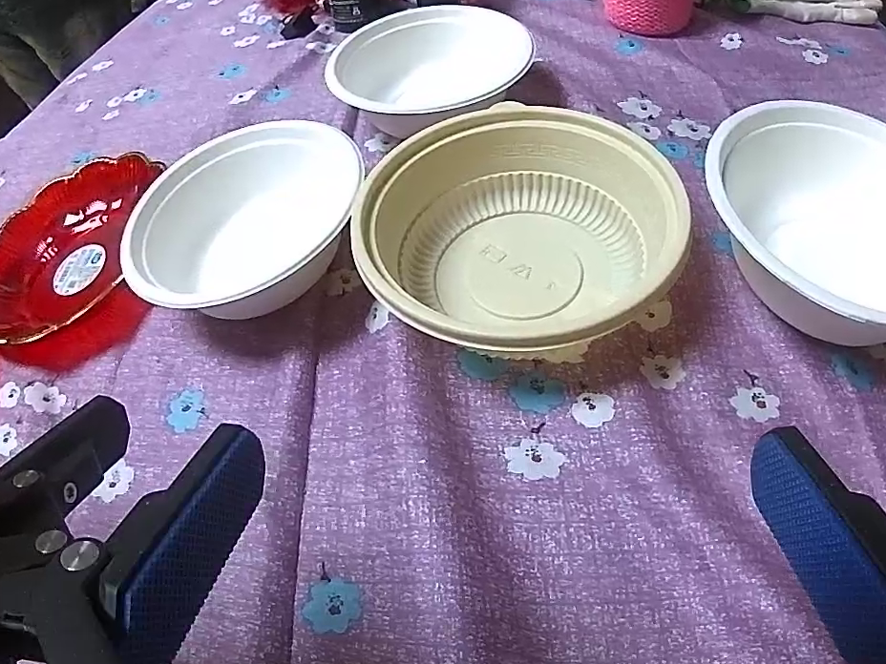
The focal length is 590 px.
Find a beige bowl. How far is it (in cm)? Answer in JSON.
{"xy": [513, 228], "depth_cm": 29.5}
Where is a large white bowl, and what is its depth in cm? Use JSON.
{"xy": [857, 237], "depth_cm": 27.0}
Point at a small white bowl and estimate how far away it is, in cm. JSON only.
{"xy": [242, 224], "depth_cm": 29.8}
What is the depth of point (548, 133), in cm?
29.0
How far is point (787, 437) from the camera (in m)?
0.099
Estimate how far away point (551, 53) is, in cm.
41.3
